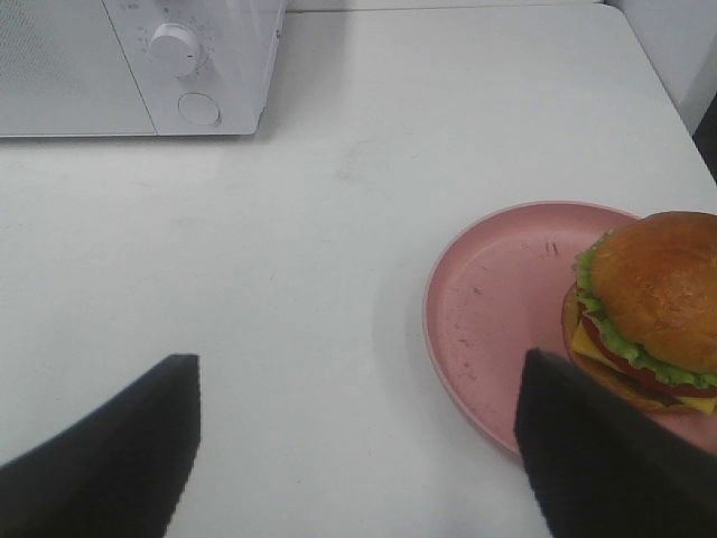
If I'm looking through this camera, how far away is the spot at (118, 389)? [cm]
Answer: 38.1 centimeters.
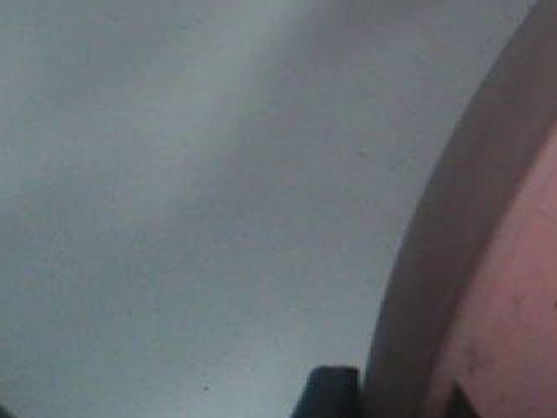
If I'm looking through this camera, how far away is the spot at (159, 178)? [cm]
Answer: 22.4 centimeters.
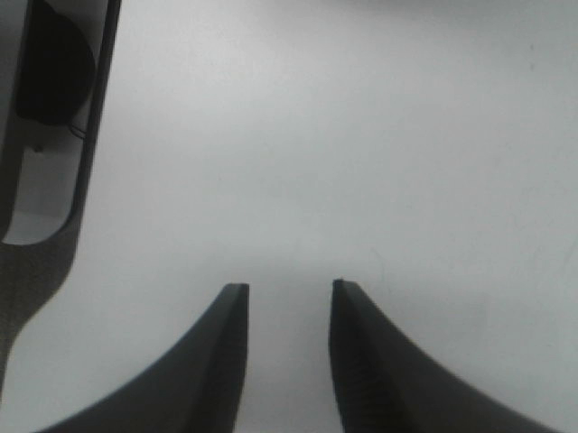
If I'm looking through this camera, how far away is the spot at (527, 113)? [cm]
Answer: 24.6 centimeters.
